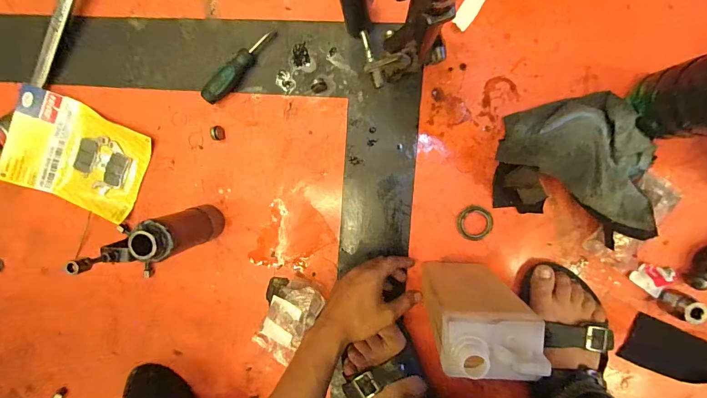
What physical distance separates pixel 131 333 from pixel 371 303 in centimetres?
43.8

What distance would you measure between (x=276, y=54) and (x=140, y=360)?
21.52 inches

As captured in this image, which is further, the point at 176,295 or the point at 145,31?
the point at 176,295

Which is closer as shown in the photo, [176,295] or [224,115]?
[224,115]

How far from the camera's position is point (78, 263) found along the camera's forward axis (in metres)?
0.412

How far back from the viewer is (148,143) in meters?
0.530

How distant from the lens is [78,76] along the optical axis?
0.523m

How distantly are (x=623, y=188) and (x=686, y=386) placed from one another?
0.313m

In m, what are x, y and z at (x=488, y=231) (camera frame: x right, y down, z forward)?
(0.192, 0.045, 0.503)

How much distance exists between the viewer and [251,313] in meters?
0.553

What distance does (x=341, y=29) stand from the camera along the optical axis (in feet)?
1.622

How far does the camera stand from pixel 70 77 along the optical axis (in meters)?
0.527

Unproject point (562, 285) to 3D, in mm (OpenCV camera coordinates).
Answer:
(283, 117, 481)

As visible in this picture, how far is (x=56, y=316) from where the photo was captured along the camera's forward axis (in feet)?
2.037

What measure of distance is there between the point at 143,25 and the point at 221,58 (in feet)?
0.407

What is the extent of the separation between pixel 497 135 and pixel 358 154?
194 millimetres

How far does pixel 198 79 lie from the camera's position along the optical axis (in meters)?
0.517

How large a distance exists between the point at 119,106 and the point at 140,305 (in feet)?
1.055

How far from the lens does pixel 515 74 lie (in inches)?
18.99

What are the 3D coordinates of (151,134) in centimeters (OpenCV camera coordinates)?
(-30.1, -9.7, 52.9)
